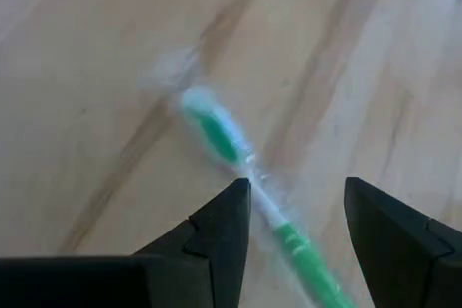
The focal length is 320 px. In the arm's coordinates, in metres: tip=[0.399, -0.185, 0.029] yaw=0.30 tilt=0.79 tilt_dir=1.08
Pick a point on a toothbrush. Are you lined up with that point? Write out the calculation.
Toothbrush: pixel (209, 118)
Going straight down, the gripper lands at: (251, 189)
Gap right in the image ≈ -0.020 m
Gap up in the image ≈ 0.027 m
Image right, in the arm's axes = (cos(yaw), sin(yaw)) = (cos(0.30), sin(0.30)) = (0.955, 0.296)
Image up, in the arm's axes = (-sin(yaw), cos(yaw)) = (-0.296, 0.955)
Move = gap right × image right + gap up × image up = -0.020 × (0.955, 0.296) + 0.027 × (-0.296, 0.955) = (-0.027, 0.020) m
Target = tip + move = (0.399, -0.185) + (-0.027, 0.020) = (0.372, -0.165) m
Length of the move = √((-0.027)² + 0.020²) = 0.034 m
Lined up (within 0.02 m)? 0.034 ≥ 0.02, so no
